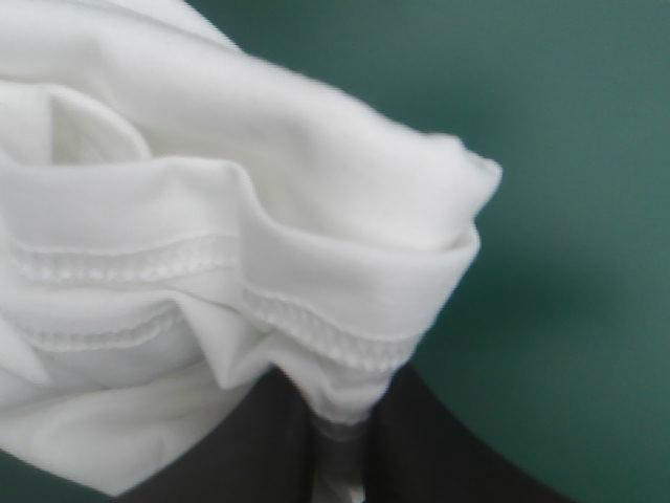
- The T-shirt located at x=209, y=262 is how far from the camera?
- The picture puts the T-shirt located at x=209, y=262 at a depth of 9.2 cm.
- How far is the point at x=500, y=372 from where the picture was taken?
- Measured from the camera, the point at x=500, y=372 is 13.7 cm away.
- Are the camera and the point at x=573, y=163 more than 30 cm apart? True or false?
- False.
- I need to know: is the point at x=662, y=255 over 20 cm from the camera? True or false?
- False.
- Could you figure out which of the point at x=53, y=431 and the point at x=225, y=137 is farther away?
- For the point at x=53, y=431 versus the point at x=225, y=137, the deeper object is the point at x=53, y=431.
